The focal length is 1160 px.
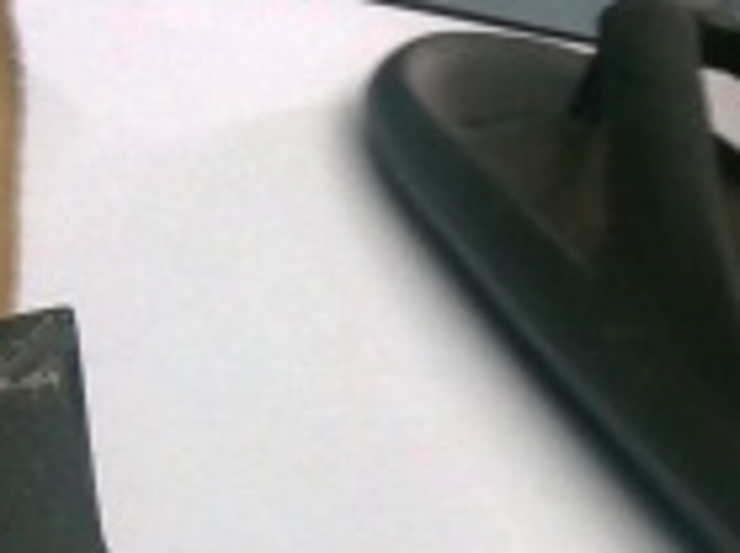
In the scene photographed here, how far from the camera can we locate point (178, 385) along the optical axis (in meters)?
0.221

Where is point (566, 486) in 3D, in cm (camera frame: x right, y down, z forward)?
(3.8, 4.0, 21.8)

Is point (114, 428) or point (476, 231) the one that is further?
point (476, 231)

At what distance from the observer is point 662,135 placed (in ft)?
0.774

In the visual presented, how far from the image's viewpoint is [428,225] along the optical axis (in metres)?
0.299

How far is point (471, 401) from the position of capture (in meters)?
0.235

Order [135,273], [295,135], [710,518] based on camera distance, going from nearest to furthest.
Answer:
[710,518], [135,273], [295,135]

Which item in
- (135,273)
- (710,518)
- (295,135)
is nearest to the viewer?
(710,518)

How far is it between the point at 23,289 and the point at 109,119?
0.085 meters

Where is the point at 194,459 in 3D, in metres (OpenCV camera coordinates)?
(-0.029, 0.032, 0.204)

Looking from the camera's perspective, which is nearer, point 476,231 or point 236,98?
point 476,231

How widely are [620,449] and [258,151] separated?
133 mm

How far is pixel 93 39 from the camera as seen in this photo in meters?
0.353

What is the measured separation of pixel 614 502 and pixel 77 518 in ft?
0.479

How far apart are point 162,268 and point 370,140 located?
0.099m

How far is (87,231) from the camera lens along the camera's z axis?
0.859 feet

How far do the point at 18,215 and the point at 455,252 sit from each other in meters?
0.100

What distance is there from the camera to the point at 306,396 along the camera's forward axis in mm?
226

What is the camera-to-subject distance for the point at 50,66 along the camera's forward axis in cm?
33.0

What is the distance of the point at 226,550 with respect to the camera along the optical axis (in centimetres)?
18.7

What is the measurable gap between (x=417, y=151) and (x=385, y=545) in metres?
0.124

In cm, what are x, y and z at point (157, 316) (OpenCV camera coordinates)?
(-4.1, 0.8, 23.8)

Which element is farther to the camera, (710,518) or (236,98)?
(236,98)
